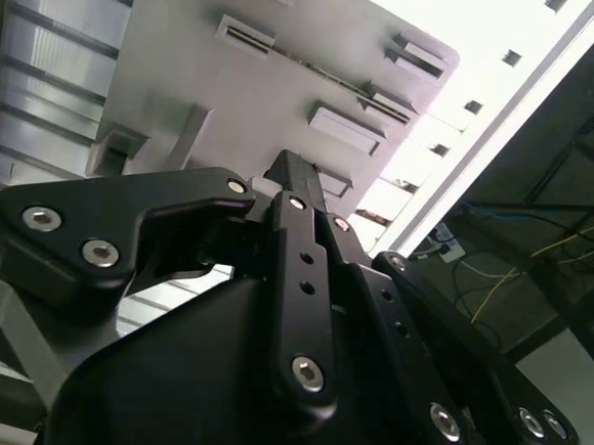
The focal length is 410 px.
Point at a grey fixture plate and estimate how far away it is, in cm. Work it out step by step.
Pixel: (176, 67)
Edges: (123, 41), (416, 118)
Size in pixels = √((416 - 123)² + (118 - 41)²) = 303 px
Actual size ≈ 21.0 cm
Distance = focal length × actual size / size in pixels = 410 × 21.0 / 303 = 28.4 cm
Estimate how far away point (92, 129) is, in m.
0.326
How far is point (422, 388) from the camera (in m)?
0.072
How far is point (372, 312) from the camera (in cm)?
8.8
